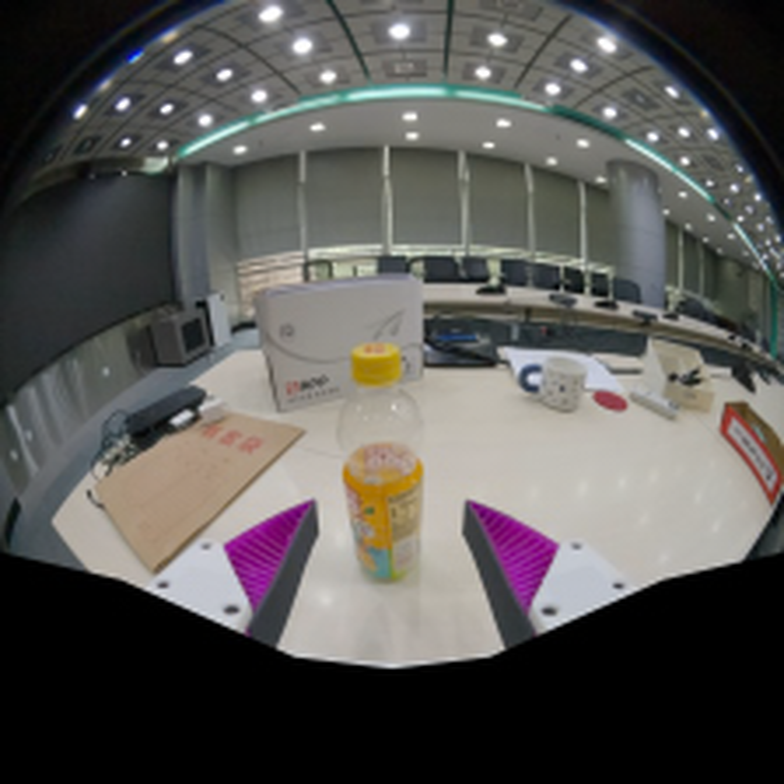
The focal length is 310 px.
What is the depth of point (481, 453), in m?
0.429
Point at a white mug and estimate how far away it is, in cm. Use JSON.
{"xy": [561, 386], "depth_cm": 50.3}
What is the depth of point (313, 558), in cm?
27.4
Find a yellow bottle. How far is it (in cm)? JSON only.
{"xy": [379, 428], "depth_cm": 18.5}
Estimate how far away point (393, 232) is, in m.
4.678
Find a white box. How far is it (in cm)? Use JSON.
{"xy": [313, 330], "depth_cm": 51.8}
